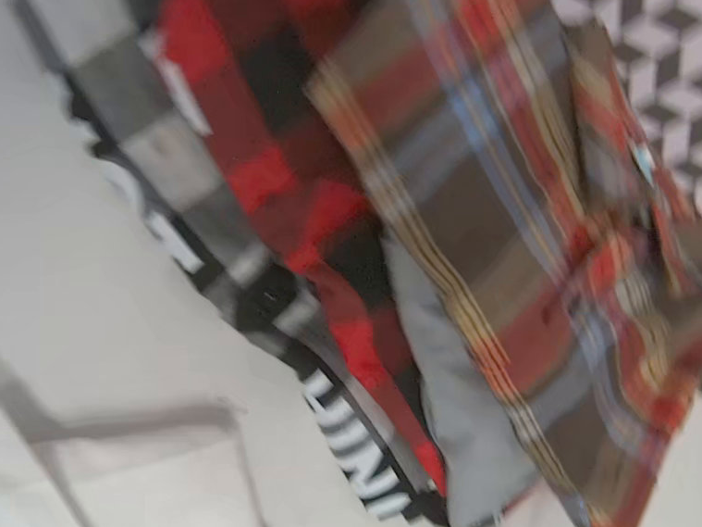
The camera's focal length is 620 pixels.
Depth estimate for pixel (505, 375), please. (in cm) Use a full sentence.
Relative to the camera, pixel (505, 375) sits at a depth of 27.8 centimetres.
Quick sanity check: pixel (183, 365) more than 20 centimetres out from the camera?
yes
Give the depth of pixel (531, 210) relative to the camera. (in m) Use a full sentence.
In camera coordinates, pixel (531, 210) has a depth of 0.300 metres.
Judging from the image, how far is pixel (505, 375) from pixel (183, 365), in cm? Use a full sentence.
As the crow flies, pixel (505, 375) to pixel (183, 365) is 16.9 centimetres.
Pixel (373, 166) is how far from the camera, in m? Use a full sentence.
Pixel (373, 166) sits 0.253 metres from the camera.
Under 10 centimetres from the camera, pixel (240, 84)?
no
